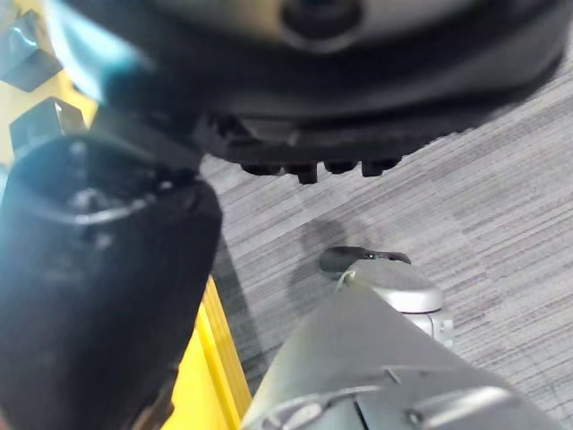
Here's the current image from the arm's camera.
1. Ranking the surface at (x=226, y=260) and the surface at (x=115, y=76) by distance from the camera, which comes out farther?
surface at (x=226, y=260)
2. Find the depth of the surface at (x=156, y=138). Report lengths in cm. Leave out the unit.
5.3
3. Tell me the distance from the viewpoint to the surface at (x=232, y=260). Report lengths in cm. Leave out the unit.
69.6
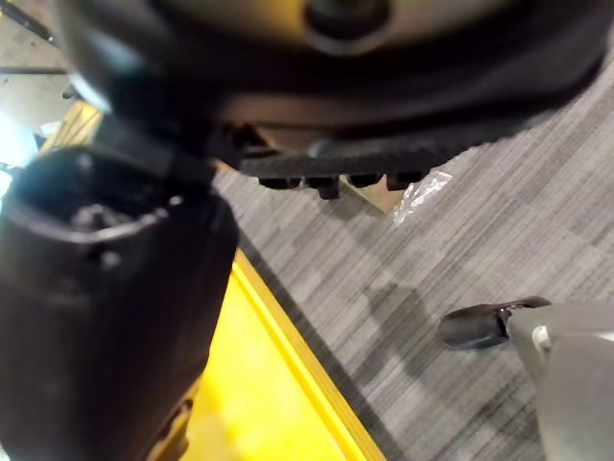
4. Ranking the surface at (x=153, y=404) and the surface at (x=551, y=17) by distance from the camera, which comes out farther?
surface at (x=153, y=404)
5. Find the depth of the surface at (x=402, y=231). Report lengths in cm. Leave out the unit.
67.9
6. Tell me the distance from the viewpoint to the surface at (x=140, y=248). Report lengths in cm. Leave out the unit.
10.1
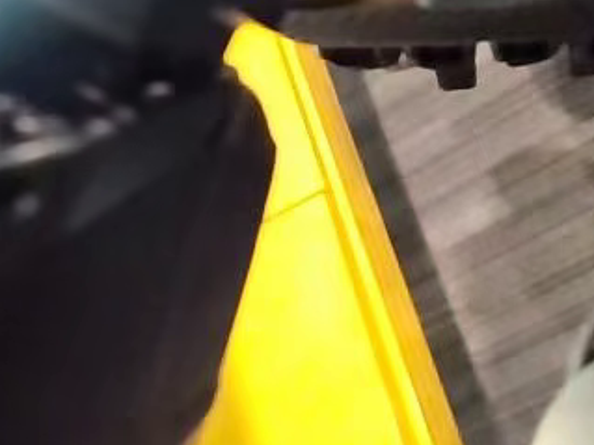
7. Ranking the surface at (x=403, y=395) and the surface at (x=54, y=213) by distance from the camera, which comes out farther?
surface at (x=403, y=395)
8. Find the depth of the surface at (x=334, y=300). Report lengths in cm. Leave out the unit.
50.7
9. Tell me the distance from the viewpoint to the surface at (x=328, y=252). Report lengths in cm. Leave out the unit.
50.9
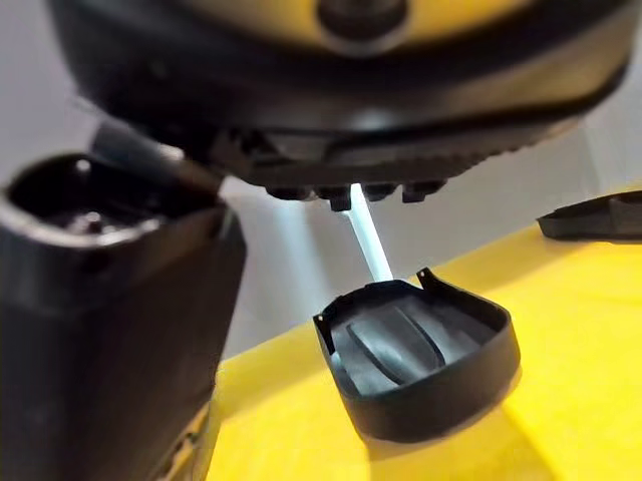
10. Ranking the surface at (x=359, y=378) and the surface at (x=369, y=463) by distance from the camera, which comes out farther?
surface at (x=359, y=378)
11. Find the depth of the surface at (x=368, y=175). Report lengths in cm. Leave out the unit.
7.0
12. Tell me the distance from the viewpoint to the surface at (x=176, y=335). Report lengths in cm. Leave out the unit.
6.1
